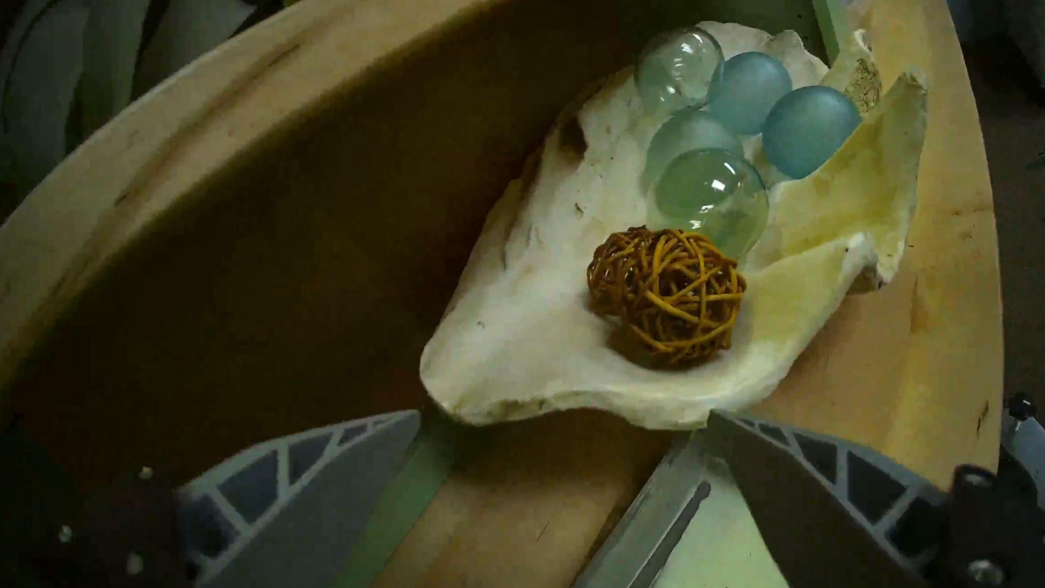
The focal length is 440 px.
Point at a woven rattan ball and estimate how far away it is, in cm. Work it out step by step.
Pixel: (668, 282)
Edges: (633, 333), (711, 241)
Size in pixels = √((711 − 633)² + (333 − 241)²) = 121 px
Real size ≈ 7.1 cm
Depth = focal length × real size / size in pixels = 440 × 7.1 / 121 = 25.8 cm
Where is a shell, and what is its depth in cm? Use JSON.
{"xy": [519, 348], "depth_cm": 31.2}
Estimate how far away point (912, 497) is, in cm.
5.9
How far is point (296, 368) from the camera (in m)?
0.372
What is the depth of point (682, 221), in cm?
38.4
